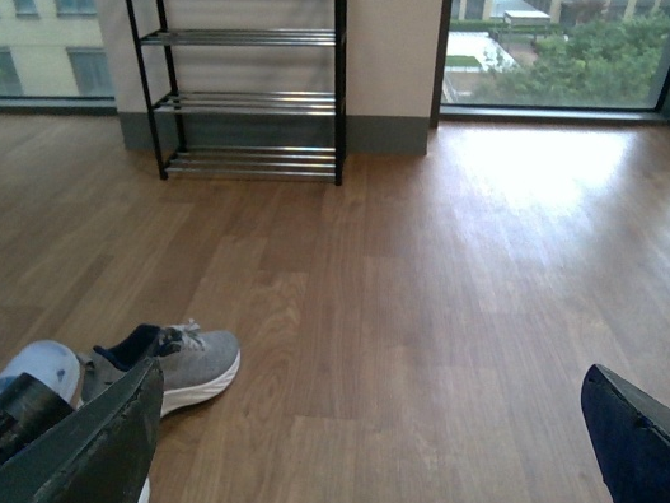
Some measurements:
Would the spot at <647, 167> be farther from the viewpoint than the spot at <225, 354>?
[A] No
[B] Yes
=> [B]
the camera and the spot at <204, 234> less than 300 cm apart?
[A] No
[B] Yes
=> [B]
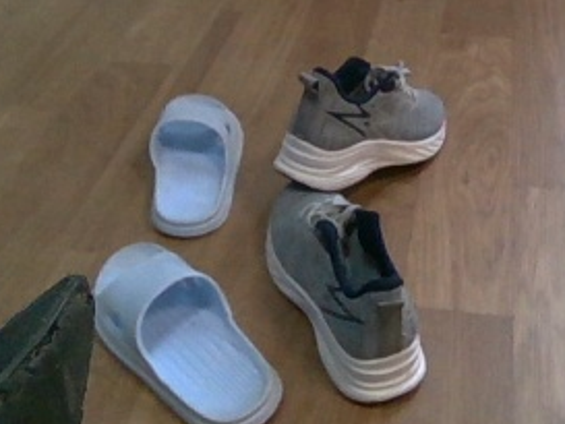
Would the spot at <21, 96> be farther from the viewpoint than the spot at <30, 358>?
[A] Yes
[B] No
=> [A]
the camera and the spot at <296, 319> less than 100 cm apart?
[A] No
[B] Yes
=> [B]
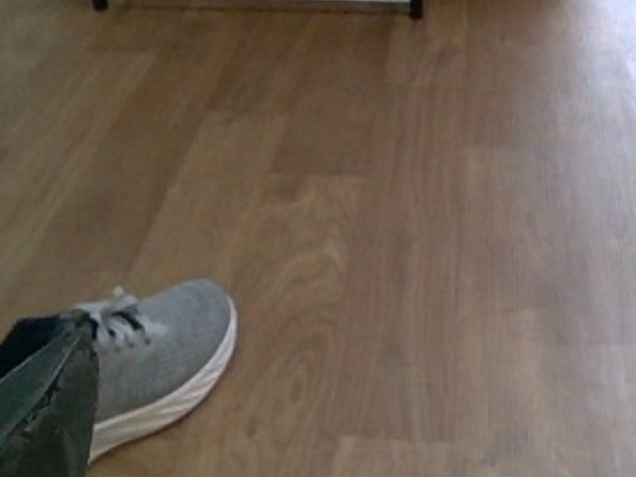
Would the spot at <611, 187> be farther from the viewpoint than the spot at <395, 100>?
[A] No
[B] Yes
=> [A]
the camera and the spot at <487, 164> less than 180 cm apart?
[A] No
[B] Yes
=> [B]
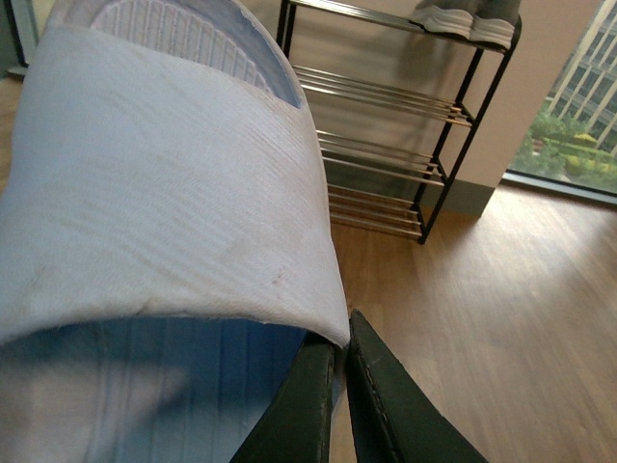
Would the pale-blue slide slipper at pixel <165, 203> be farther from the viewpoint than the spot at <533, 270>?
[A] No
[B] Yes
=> [A]
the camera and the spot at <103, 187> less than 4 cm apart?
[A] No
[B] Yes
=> [A]
